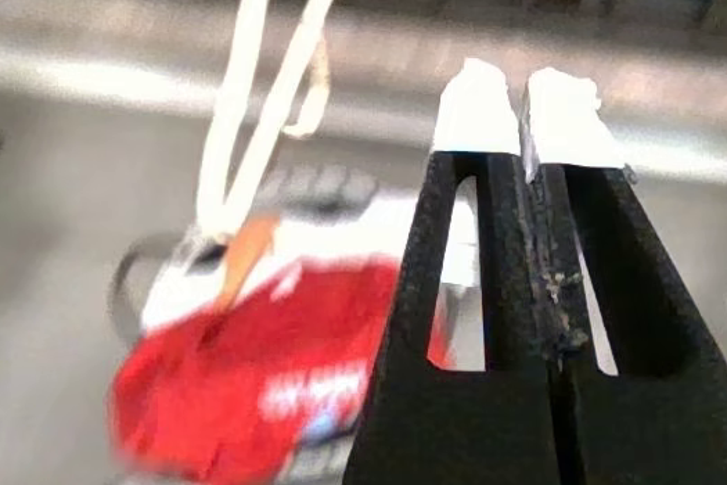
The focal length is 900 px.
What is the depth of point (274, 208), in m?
1.162
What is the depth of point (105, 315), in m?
1.400
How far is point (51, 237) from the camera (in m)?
1.459
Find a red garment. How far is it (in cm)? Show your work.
Location: (247, 374)
Opposite edges: (233, 307), (297, 444)
Span in pixels = √((297 − 233)² + (444 − 307)²) = 151 px
Actual span ≈ 17.4 cm
Distance = focal length × actual span ÷ span in pixels = 900 × 17.4 ÷ 151 = 103.7 cm
